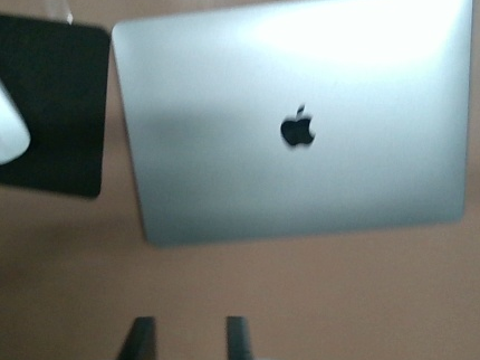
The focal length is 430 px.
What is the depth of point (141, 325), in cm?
15.2
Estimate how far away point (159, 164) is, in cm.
40.4
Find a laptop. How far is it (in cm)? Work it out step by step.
Location: (293, 117)
Opposite edges: (130, 139), (468, 99)
Size in pixels = sqrt((468 - 130)^2 + (139 - 99)^2) = 340 px
True size ≈ 30.4 cm
Depth = focal length * true size / size in pixels = 430 * 30.4 / 340 = 38.4 cm
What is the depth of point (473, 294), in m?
0.434
